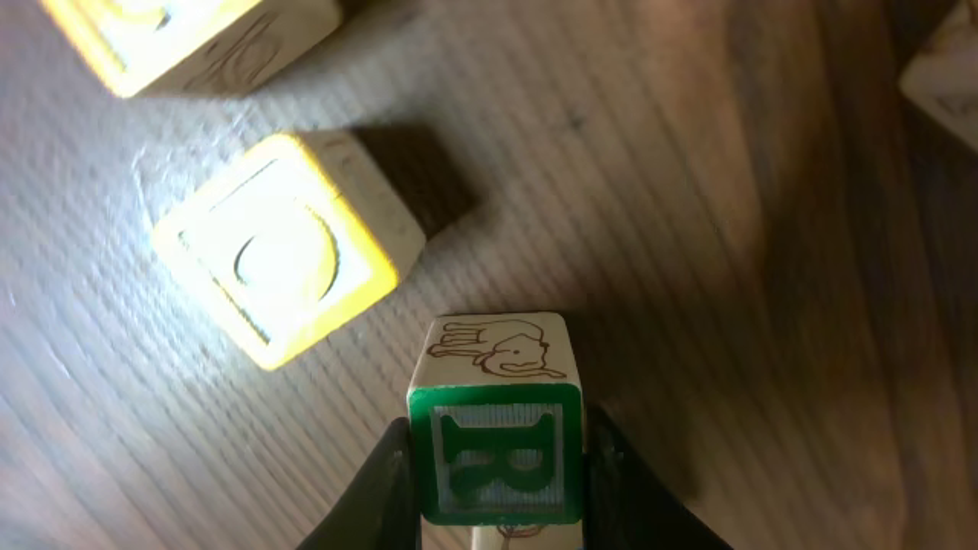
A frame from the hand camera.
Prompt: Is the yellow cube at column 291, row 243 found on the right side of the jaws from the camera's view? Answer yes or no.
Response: No

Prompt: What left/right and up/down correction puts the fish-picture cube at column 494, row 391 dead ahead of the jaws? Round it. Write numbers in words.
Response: Right: zero centimetres and up: two centimetres

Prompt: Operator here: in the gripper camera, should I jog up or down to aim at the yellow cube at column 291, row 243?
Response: Up

